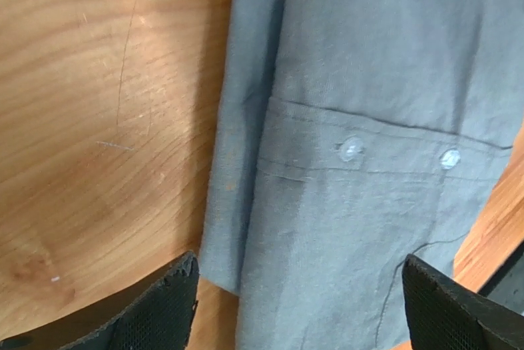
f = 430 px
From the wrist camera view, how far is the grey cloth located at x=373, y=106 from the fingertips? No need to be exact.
8 centimeters

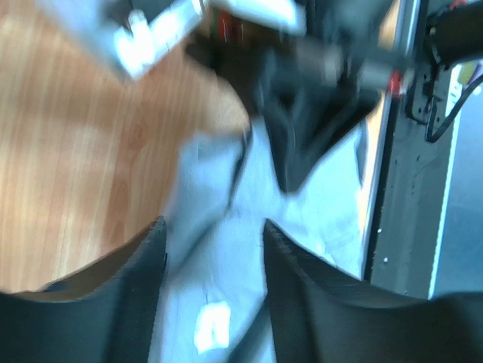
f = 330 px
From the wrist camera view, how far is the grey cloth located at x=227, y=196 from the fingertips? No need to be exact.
12 centimeters

